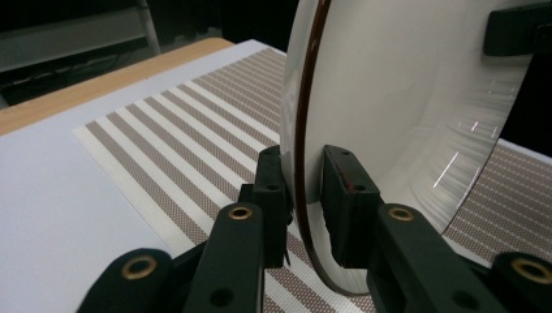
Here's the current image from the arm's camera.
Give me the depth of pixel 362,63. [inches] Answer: 4.3 inches
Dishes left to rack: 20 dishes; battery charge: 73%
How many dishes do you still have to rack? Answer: I still have 20 dishes left to rack.
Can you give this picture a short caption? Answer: Gripper holding a brown-rimmed dish upright
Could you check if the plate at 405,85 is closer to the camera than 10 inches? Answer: yes
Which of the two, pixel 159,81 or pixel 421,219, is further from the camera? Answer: pixel 159,81
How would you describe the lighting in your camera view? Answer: Dim and a bit uneven
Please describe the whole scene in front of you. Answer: My black gripper fingers are pinching the edge of a whitish dish with a brown rim, which is held upright. Below it is a striped brown and cream mat on a white surface with a wooden edge. The background is mostly dark.
